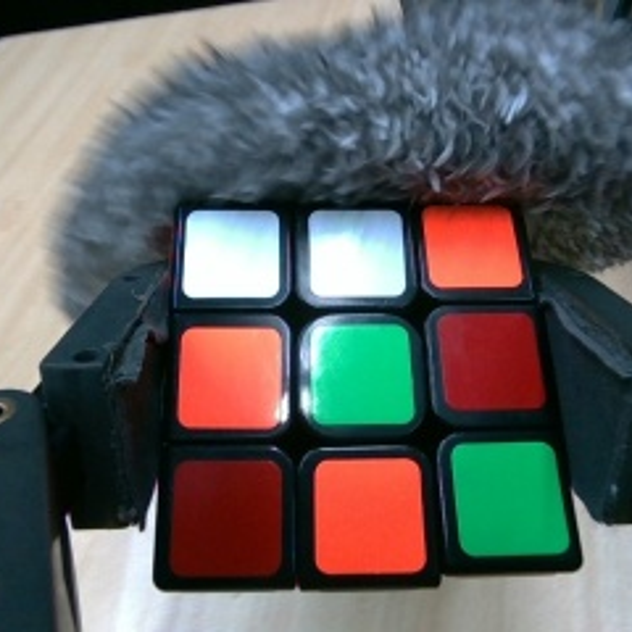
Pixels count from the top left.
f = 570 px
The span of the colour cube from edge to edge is 0.059 m.
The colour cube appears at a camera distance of 0.083 m.
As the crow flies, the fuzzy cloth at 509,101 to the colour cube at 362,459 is 0.068 m.
